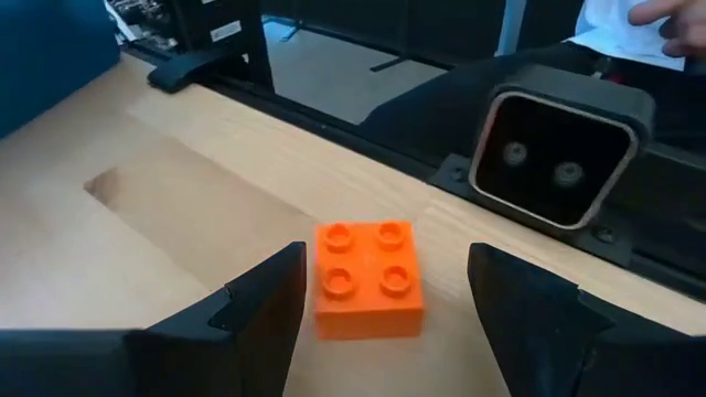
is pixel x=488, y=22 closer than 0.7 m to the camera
no
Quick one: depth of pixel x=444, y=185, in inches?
6.2 in
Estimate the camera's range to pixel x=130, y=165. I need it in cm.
17.4 cm
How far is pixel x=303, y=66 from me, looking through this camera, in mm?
1904 mm
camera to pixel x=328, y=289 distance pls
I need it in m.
0.100 m
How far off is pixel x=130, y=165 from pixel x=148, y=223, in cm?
4.4 cm
